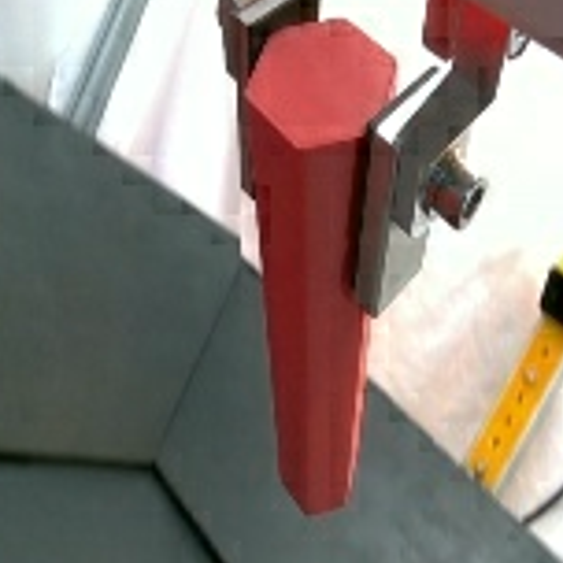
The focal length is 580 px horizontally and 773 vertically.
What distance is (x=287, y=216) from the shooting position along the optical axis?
0.412ft

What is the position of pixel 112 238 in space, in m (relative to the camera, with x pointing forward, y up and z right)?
(0.503, 0.027, -0.144)

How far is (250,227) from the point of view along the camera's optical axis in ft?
2.572

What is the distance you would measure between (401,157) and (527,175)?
556 millimetres

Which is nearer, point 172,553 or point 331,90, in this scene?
point 331,90

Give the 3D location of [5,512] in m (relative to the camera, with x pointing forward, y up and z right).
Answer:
(0.353, -0.108, -0.171)

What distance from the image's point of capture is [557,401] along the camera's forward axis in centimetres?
56.6

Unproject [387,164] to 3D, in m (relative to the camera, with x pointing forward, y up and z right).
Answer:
(0.110, 0.016, 0.020)

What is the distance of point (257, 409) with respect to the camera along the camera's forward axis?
539 millimetres

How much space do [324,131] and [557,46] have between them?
0.052 metres

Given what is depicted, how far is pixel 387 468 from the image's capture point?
19.72 inches

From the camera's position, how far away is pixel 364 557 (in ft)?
1.482

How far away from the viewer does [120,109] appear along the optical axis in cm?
96.2

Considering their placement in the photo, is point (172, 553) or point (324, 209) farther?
point (172, 553)

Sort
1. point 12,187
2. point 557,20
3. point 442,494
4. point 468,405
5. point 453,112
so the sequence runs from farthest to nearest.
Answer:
point 468,405 → point 442,494 → point 12,187 → point 453,112 → point 557,20

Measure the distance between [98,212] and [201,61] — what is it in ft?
1.452

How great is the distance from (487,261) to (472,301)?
3.5cm

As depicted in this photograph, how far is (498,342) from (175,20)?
622mm

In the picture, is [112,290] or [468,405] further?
[468,405]

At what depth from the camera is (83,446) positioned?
44.3cm

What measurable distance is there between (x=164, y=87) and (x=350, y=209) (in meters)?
0.845

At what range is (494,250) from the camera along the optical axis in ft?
1.997

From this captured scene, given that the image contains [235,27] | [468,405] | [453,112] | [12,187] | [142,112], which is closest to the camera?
[453,112]
